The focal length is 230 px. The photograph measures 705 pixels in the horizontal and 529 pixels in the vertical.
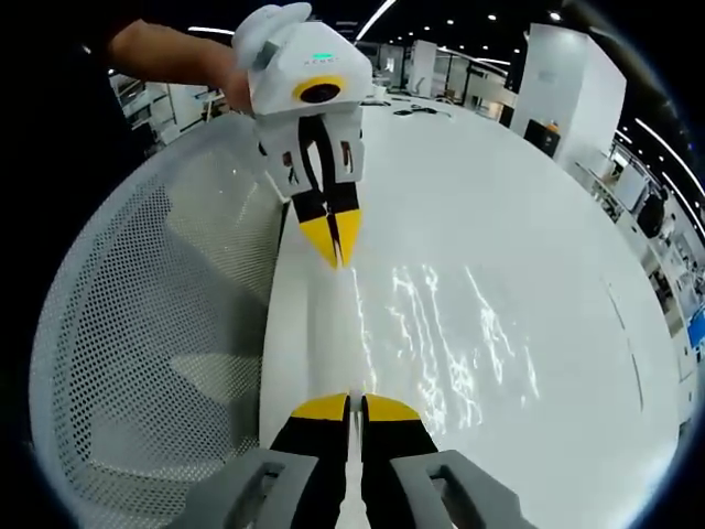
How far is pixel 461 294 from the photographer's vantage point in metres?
0.23

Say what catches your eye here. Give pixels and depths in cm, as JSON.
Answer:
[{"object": "bag", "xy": [452, 342], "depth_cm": 19.7}]

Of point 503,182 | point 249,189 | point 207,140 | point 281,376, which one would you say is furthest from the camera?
point 503,182

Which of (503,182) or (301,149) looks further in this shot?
(503,182)

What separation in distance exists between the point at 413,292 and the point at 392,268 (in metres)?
0.04

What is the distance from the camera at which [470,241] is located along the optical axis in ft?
0.92

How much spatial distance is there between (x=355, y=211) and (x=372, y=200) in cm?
15.4

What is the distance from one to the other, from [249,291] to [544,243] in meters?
0.46

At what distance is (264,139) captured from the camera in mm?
129

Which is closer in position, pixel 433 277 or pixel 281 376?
pixel 281 376

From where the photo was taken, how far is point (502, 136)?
0.80 meters

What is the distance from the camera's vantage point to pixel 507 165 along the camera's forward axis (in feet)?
1.67

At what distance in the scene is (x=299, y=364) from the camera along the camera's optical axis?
0.18 metres

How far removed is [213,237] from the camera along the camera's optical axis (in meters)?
0.20

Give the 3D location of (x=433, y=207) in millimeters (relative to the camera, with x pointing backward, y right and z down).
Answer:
(-318, 119, -114)

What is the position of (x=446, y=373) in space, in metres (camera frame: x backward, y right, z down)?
(-0.179, 0.080, 0.077)

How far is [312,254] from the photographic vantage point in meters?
0.25

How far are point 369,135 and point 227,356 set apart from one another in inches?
22.65
